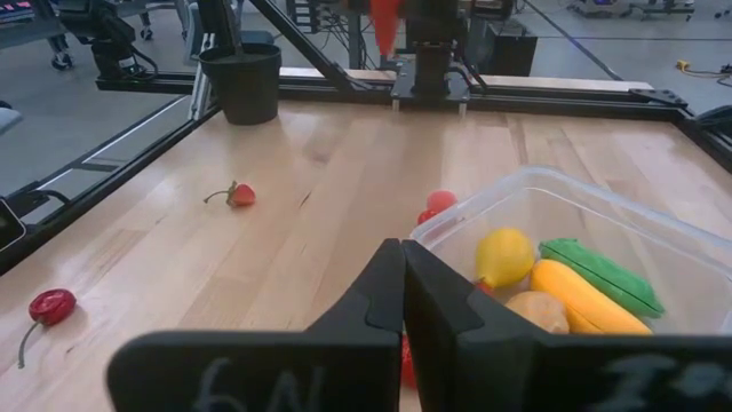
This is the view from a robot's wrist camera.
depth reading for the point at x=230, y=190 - 40.2cm
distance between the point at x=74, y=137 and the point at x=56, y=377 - 289.7cm
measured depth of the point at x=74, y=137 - 248.3cm
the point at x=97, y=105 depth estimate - 294.7cm
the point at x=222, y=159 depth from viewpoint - 48.9cm
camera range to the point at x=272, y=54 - 58.0cm
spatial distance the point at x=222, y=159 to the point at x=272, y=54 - 20.3cm
